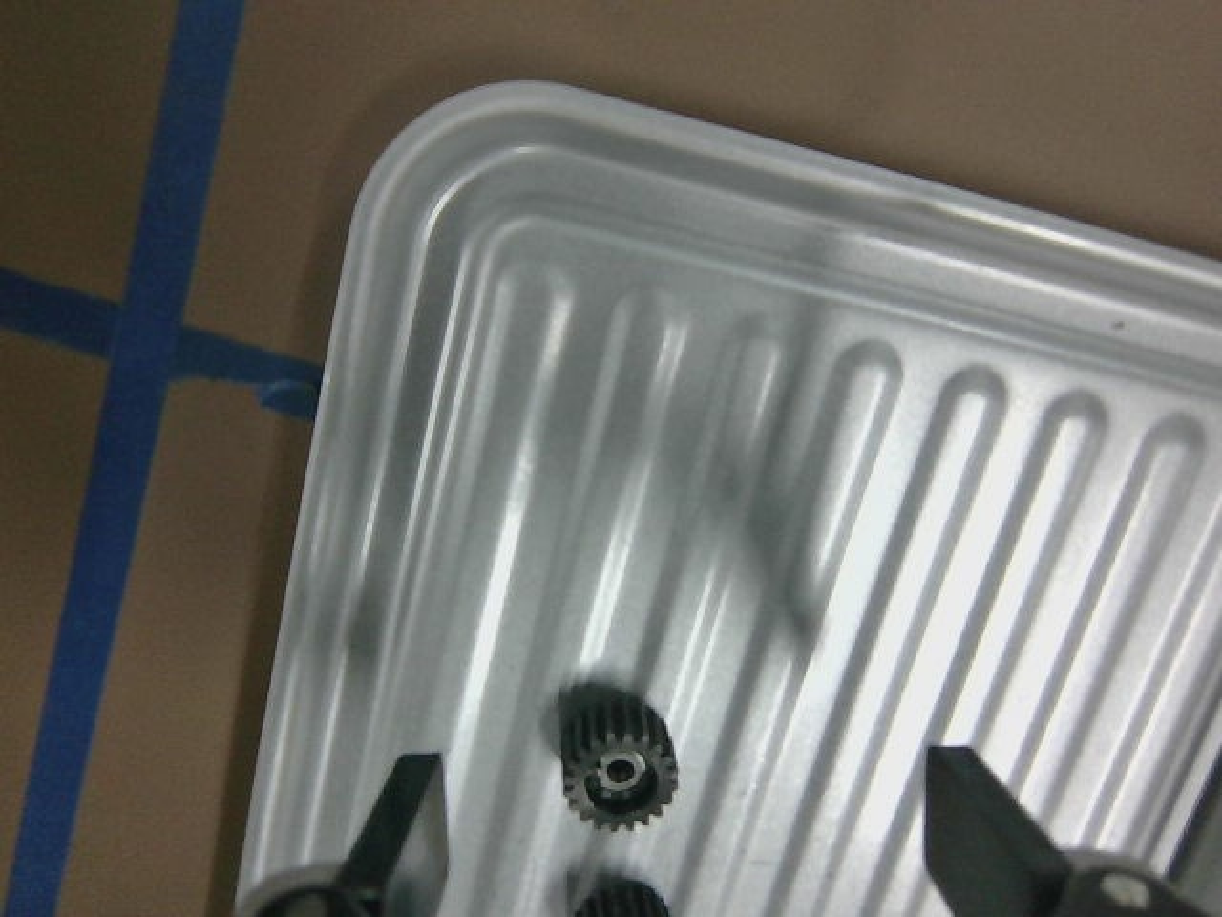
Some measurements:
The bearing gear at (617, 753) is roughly 2.0 cm across.
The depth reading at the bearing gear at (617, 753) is 16.4 cm.
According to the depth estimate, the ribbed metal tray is 16.1 cm from the camera.
